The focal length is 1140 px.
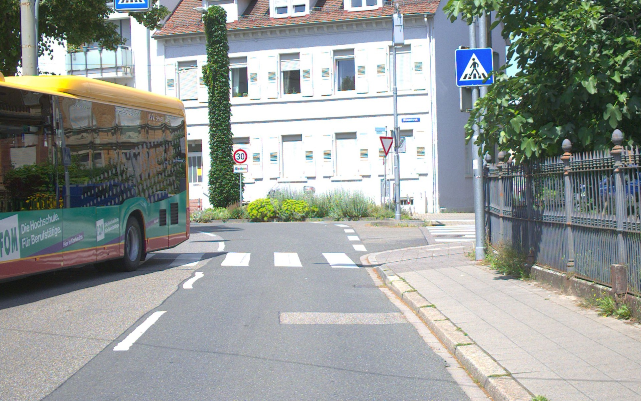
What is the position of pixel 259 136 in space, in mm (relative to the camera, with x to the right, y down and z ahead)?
(-2634, -2682, 51552)

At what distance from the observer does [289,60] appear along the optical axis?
5096cm

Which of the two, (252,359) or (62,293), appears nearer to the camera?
(252,359)

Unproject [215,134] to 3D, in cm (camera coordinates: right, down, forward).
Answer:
(-470, -282, 5217)

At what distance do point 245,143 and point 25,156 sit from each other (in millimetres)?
33167

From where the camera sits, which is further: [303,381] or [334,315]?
[334,315]

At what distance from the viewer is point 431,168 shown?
48410mm

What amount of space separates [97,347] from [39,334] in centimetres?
111

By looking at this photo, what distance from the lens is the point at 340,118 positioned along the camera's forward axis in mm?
49943

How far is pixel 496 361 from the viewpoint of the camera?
9086 millimetres

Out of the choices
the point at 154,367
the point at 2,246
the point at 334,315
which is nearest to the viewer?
the point at 154,367

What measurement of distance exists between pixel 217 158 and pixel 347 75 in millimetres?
7217

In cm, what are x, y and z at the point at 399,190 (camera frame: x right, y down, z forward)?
(298, -22, 4215)

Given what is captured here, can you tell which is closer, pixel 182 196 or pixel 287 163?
pixel 182 196

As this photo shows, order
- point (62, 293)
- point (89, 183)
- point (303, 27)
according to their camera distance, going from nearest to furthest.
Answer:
point (62, 293), point (89, 183), point (303, 27)

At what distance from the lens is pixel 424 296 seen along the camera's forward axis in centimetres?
1424

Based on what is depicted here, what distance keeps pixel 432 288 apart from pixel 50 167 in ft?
21.4

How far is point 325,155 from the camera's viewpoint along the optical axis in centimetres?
5030

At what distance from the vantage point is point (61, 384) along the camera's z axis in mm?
8483

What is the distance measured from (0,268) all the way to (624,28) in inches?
321

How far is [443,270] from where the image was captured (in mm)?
17609

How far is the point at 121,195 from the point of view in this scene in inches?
740

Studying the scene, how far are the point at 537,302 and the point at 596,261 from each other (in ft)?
2.82
